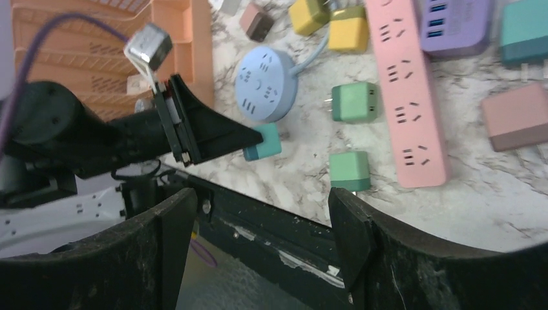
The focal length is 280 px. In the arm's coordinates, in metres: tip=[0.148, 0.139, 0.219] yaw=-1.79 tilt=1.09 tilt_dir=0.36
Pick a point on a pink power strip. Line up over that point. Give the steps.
Pink power strip: at (423, 170)
Where the gripper would land: (401, 169)
Error right in the image ~ 0.019 m
Error up in the image ~ 0.000 m
Image right, in the arm's axes = (cos(yaw), sin(yaw)) = (cos(-1.79), sin(-1.79)) = (-0.217, -0.976)
Image up, in the arm's axes = (-sin(yaw), cos(yaw)) = (0.976, -0.217)
Move = error right * image right + error up * image up = 0.019 * (-0.217, -0.976) + 0.000 * (0.976, -0.217) = (-0.004, -0.019) m
Target = tip + move = (0.148, 0.139) + (-0.004, -0.019) = (0.144, 0.120) m
Distance to move = sqrt((-0.004)**2 + (-0.019)**2) = 0.019 m
Lined up already (within 0.02 m)? 0.019 < 0.02, so yes
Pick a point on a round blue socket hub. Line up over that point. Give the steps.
Round blue socket hub: at (267, 85)
Where the gripper would land: (401, 169)
Error right in the image ~ -0.187 m
Error up in the image ~ 0.111 m
Image right, in the arm's axes = (cos(yaw), sin(yaw)) = (cos(-1.79), sin(-1.79)) = (-0.217, -0.976)
Image up, in the arm's axes = (-sin(yaw), cos(yaw)) = (0.976, -0.217)
Move = error right * image right + error up * image up = -0.187 * (-0.217, -0.976) + 0.111 * (0.976, -0.217) = (0.149, 0.158) m
Target = tip + move = (0.148, 0.139) + (0.149, 0.158) = (0.297, 0.297) m
Distance to move = sqrt(0.149**2 + 0.158**2) = 0.217 m
Lined up already (within 0.02 m)? 0.217 >= 0.02, so no
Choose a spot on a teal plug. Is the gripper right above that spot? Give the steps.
Teal plug: at (355, 101)
Where the gripper would land: (401, 169)
Error right in the image ~ -0.051 m
Error up in the image ~ 0.073 m
Image right, in the arm's axes = (cos(yaw), sin(yaw)) = (cos(-1.79), sin(-1.79)) = (-0.217, -0.976)
Image up, in the arm's axes = (-sin(yaw), cos(yaw)) = (0.976, -0.217)
Move = error right * image right + error up * image up = -0.051 * (-0.217, -0.976) + 0.073 * (0.976, -0.217) = (0.082, 0.034) m
Target = tip + move = (0.148, 0.139) + (0.082, 0.034) = (0.230, 0.173) m
Distance to move = sqrt(0.082**2 + 0.034**2) = 0.089 m
Lined up (within 0.02 m)? 0.089 >= 0.02, so no
